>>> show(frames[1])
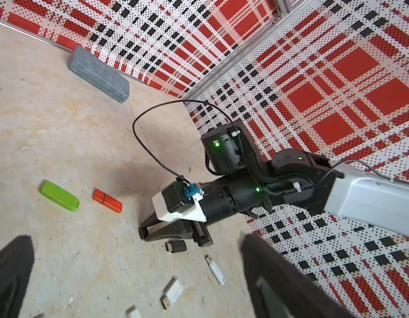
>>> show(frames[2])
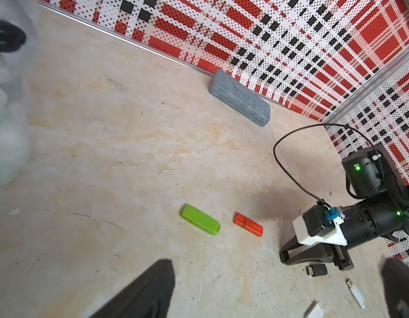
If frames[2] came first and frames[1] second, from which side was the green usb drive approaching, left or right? right
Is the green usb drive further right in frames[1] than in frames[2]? no
